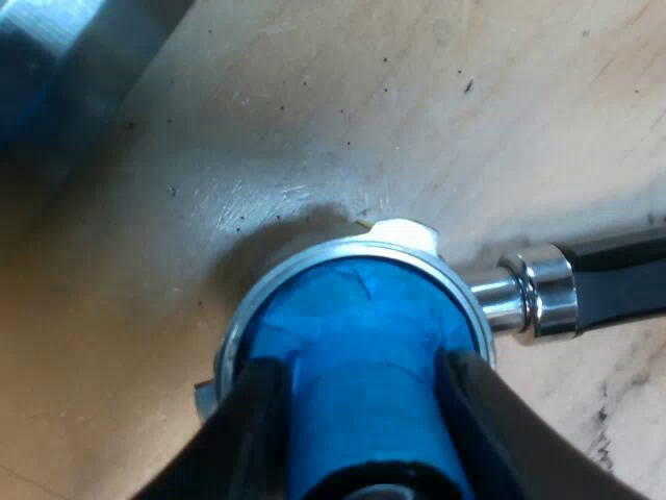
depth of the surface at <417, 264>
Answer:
13.1 centimetres.
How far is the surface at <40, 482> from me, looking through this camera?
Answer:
15.7 centimetres.
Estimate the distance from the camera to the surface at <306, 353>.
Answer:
11.5 centimetres.
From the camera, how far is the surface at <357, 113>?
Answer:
16.4 centimetres.
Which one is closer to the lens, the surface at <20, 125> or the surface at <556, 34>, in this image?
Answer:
The surface at <20, 125>.
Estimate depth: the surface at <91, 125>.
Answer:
15.0 centimetres.
